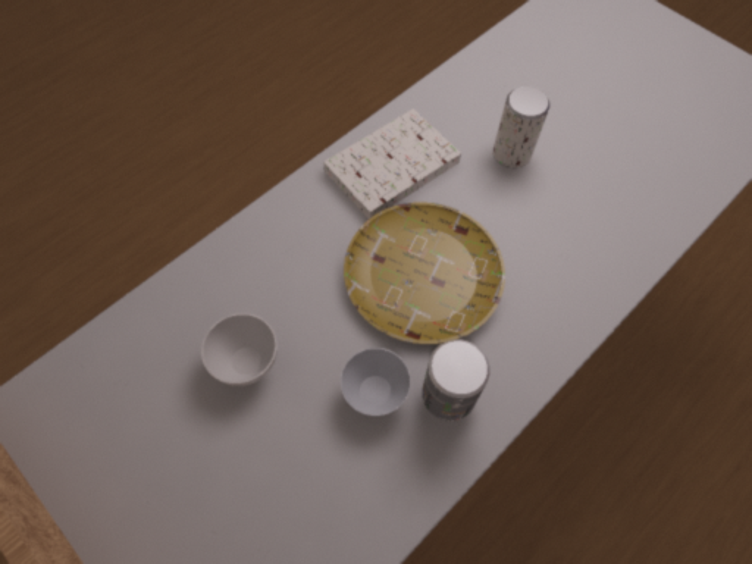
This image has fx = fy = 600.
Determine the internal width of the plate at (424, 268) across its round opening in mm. Approximately 229mm.
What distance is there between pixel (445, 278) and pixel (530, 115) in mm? Approximately 272mm.
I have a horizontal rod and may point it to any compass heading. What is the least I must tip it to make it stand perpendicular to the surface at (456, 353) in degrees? Approximately 90°.
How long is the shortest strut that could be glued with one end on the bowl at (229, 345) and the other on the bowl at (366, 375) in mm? Approximately 89mm.
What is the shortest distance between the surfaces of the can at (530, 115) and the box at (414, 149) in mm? Approximately 59mm.
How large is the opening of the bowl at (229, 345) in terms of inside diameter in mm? Approximately 94mm.
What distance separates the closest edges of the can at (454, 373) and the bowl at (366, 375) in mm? Approximately 17mm.
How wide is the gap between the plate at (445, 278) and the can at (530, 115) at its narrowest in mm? Approximately 128mm.
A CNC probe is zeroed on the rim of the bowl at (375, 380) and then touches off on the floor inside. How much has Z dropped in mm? Approximately 42mm.
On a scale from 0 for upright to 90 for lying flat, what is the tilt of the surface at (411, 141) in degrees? Approximately 90°.
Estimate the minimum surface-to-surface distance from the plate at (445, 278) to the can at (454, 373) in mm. Approximately 32mm.
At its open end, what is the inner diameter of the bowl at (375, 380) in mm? Approximately 89mm.
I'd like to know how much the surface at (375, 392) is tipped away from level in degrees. Approximately 0°.
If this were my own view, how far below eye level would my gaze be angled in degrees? Approximately 62°.
